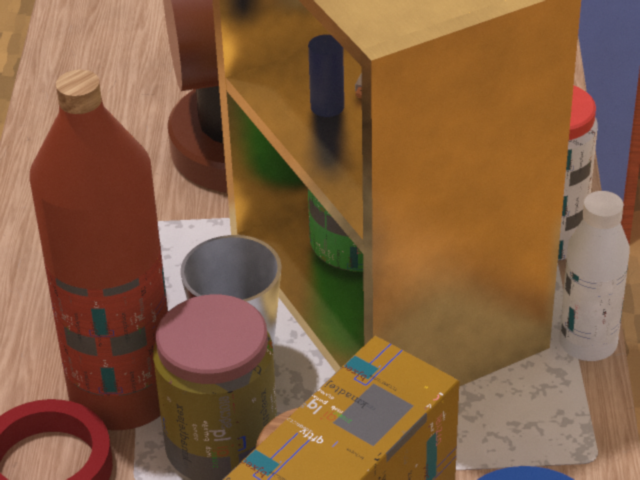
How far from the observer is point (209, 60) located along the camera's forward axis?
1.51 metres

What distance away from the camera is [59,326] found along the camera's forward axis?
4.379ft

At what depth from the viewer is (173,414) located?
1.30 m

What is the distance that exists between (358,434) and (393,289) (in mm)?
290

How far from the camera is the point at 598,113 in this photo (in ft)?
8.93

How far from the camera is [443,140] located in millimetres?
1227

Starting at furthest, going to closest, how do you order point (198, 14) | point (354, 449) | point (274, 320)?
1. point (198, 14)
2. point (274, 320)
3. point (354, 449)

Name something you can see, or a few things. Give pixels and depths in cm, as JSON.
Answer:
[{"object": "jar", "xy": [213, 383], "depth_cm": 126.5}]

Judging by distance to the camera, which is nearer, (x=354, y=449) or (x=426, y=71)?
(x=354, y=449)

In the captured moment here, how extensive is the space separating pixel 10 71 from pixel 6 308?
6.198 ft

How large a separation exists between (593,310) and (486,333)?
0.09 metres

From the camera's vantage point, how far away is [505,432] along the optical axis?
4.509ft

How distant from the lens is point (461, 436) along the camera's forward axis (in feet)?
4.50

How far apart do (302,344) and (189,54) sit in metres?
0.27

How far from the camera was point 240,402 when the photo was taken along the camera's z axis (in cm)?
128.0

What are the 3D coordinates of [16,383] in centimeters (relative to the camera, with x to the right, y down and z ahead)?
(-24.8, 11.7, 142.8)

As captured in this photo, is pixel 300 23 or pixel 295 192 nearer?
pixel 300 23

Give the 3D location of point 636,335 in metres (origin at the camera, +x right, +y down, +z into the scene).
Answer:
(0.499, 0.151, 2.757)
